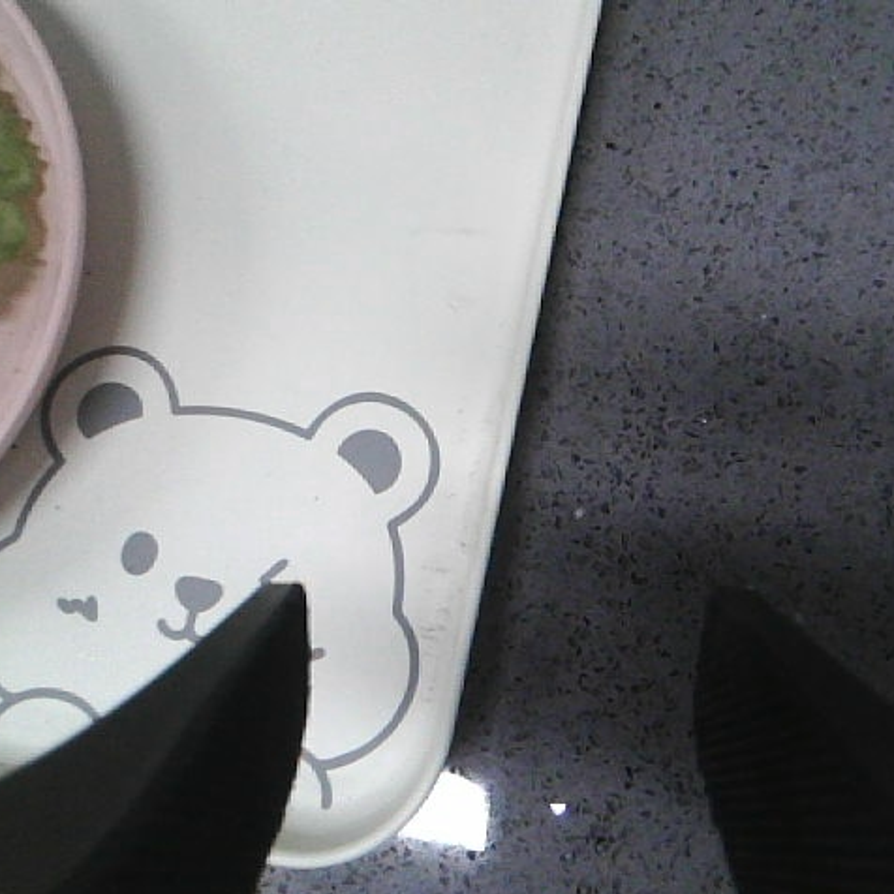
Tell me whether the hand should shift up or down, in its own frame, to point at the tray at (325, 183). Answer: up
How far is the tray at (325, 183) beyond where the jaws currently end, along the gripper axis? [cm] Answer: 16 centimeters
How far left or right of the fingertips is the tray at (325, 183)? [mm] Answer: 47 millimeters left
